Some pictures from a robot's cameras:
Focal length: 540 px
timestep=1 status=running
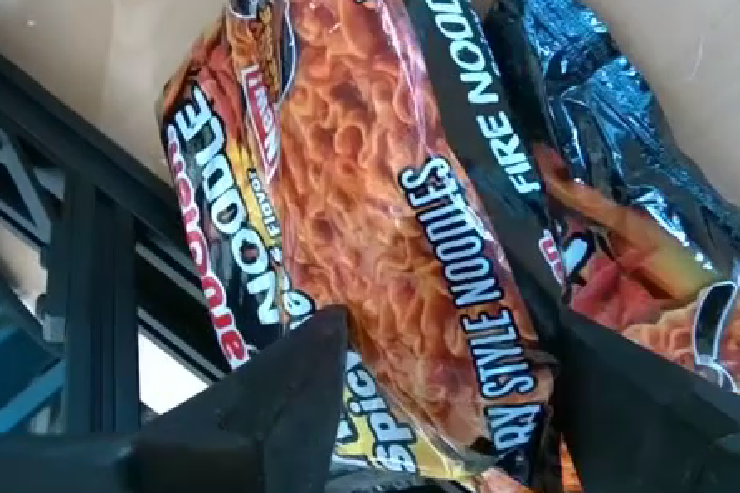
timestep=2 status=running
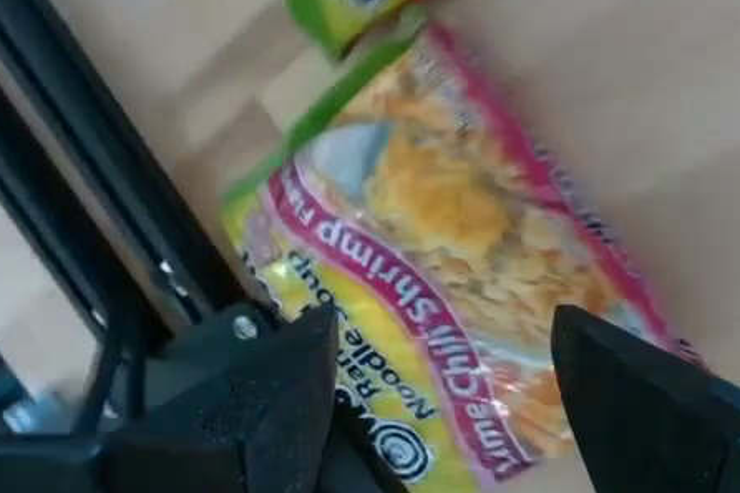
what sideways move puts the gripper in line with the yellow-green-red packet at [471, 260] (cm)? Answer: From here, 1.0 centimeters to the right.
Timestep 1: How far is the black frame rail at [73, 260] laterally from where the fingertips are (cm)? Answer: It's 11.6 centimeters to the left.
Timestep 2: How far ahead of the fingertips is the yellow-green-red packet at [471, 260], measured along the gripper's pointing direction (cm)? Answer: 3.2 centimeters ahead.
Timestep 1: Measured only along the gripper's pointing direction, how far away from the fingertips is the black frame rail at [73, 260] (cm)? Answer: The black frame rail at [73, 260]: 6.5 centimeters.
